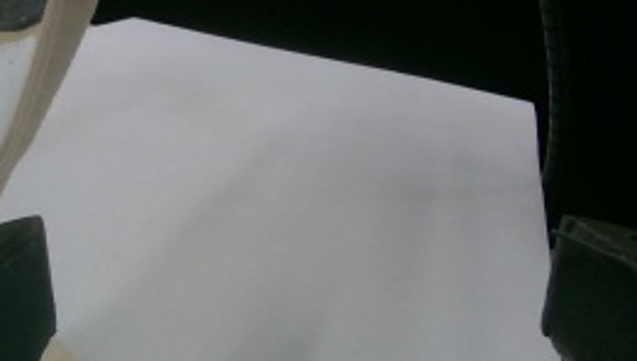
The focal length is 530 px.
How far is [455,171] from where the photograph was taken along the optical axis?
0.399 metres

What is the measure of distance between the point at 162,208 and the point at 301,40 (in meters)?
0.419

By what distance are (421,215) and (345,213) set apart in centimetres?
4.9

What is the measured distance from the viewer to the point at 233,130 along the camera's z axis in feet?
1.291

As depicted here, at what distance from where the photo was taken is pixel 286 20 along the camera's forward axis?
646 mm

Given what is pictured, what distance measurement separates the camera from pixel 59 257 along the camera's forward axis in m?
0.225

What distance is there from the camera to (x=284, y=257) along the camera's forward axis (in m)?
0.261

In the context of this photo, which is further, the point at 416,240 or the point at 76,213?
the point at 416,240

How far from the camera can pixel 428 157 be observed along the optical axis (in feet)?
1.365

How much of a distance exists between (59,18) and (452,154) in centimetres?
35.8

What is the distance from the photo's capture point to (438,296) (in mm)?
259

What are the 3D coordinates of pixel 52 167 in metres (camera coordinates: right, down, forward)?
(-0.156, -0.008, 0.293)

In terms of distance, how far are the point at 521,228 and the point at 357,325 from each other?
6.10 inches

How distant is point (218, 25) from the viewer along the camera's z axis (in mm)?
687

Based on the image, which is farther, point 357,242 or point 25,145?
point 357,242

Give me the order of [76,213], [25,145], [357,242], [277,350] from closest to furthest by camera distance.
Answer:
[25,145], [277,350], [76,213], [357,242]

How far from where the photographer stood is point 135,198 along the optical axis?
282mm

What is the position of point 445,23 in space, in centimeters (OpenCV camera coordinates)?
(13.2, -16.7, 59.7)

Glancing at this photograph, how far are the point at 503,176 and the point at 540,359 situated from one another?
196 mm

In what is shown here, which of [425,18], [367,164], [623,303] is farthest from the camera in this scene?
[425,18]

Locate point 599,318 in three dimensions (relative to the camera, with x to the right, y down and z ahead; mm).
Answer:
(39, 20, 80)

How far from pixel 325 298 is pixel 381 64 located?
0.441 m
